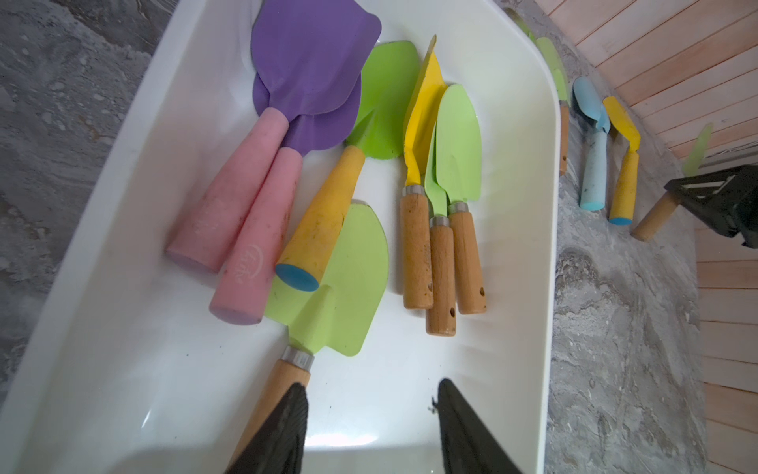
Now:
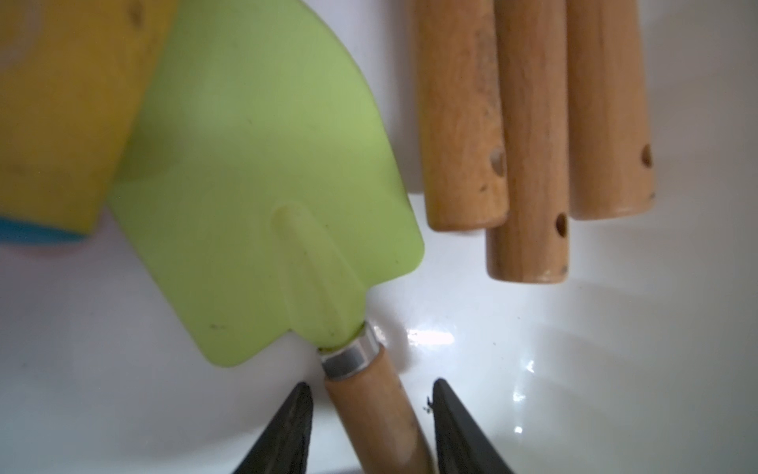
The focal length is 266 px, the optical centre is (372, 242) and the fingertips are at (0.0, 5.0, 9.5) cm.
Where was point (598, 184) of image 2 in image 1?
[466, 300]
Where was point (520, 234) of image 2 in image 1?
[438, 313]
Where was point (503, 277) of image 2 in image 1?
[432, 331]
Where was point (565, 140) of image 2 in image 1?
[454, 281]
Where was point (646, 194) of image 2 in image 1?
[483, 305]
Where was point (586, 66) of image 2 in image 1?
[460, 256]
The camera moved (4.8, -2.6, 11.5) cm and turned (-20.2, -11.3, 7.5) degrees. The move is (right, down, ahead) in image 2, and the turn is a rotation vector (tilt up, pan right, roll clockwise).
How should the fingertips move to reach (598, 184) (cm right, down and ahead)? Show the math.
Match in image 1: (466, 300)
Lens distortion: small
Corrected for the turn = (466, 300) rotated by (20.2, 11.3, -7.5) degrees = (531, 188)
Disparity in x = 531 - 598 = -67 px
Pixels from centre = 531 - 372 = 159 px
Depth = (focal length * move right - pixels from centre * move ahead) / disparity = (266 * 4.8 - 159 * 11.5) / (-67) = (1276.8 - 1828.5) / (-67) = -551.7 / (-67) = 8.2 cm
Right of the camera = (x - centre x) * depth / focal length = (598 - 372) * 8.2 / 266 = 7.0 cm
Down from the camera = (y - centre y) * depth / focal length = (184 - 242) * 8.2 / 266 = -1.8 cm
Offset = (right, down, depth) - fingertips = (7.0, -1.8, 8.2) - (0.0, 5.0, 9.5) = (7.0, -6.8, -1.3) cm
Is that point where the fingertips would close? no
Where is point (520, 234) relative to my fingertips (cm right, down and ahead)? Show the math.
Match in image 1: (438, 313)
Lens distortion: small, but non-square pixels can throw off triangulation
Depth: about 7.8 cm
Right of the camera = (x - centre x) * depth / focal length = (520 - 372) * 7.8 / 266 = 4.3 cm
Down from the camera = (y - centre y) * depth / focal length = (234 - 242) * 7.8 / 266 = -0.2 cm
Offset = (right, down, depth) - fingertips = (4.3, -0.2, 7.8) - (0.0, 5.0, 9.5) = (4.3, -5.2, -1.7) cm
Is that point where the fingertips would close? no
